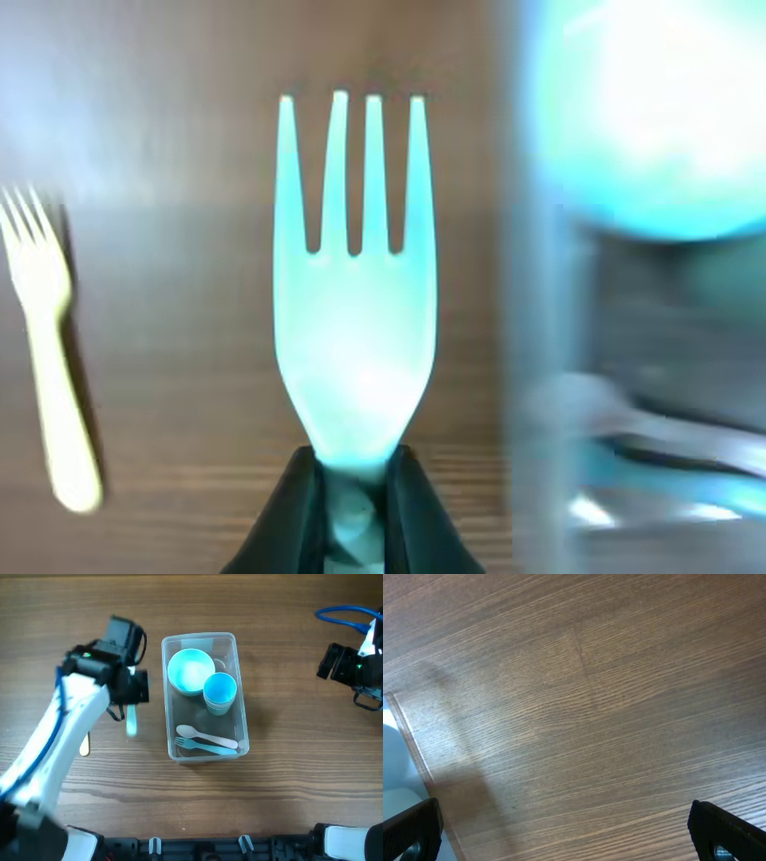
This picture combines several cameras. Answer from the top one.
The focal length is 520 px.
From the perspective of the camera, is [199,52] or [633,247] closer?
[199,52]

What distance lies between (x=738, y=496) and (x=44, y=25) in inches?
16.39

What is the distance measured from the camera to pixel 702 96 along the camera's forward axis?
0.806ft

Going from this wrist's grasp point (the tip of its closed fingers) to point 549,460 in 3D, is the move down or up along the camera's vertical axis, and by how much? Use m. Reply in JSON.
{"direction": "down", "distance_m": 0.057}

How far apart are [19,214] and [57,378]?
0.08 metres

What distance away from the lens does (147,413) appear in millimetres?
255

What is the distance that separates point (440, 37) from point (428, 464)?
0.682 feet

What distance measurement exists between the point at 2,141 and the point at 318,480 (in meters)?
0.24

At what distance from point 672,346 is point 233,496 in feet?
0.78

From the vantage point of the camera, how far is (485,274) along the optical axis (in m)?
0.25

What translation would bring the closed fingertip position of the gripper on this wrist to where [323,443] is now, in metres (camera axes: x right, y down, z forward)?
(-0.005, -0.006, -0.004)

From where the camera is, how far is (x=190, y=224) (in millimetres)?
240

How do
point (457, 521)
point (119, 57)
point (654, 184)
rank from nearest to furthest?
point (119, 57)
point (654, 184)
point (457, 521)

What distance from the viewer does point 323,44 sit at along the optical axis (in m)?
0.23

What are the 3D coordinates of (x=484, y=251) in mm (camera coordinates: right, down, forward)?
(48, -17, 252)

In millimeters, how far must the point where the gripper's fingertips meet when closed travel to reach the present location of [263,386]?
171

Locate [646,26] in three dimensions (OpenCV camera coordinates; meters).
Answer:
(0.119, -0.118, 0.238)

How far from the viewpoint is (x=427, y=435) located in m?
0.27

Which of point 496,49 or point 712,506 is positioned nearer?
point 496,49

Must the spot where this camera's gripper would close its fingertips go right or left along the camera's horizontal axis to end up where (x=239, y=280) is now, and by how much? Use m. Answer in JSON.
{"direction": "left", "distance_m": 0.064}

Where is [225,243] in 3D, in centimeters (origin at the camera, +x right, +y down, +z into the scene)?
(-7.5, -2.1, 24.3)

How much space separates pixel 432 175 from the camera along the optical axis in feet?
0.80

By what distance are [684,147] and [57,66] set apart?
292mm

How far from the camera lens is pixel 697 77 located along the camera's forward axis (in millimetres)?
244

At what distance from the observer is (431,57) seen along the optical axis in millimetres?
235

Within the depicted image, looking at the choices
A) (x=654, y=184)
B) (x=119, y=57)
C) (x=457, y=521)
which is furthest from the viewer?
(x=457, y=521)

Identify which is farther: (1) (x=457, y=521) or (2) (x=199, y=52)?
(1) (x=457, y=521)
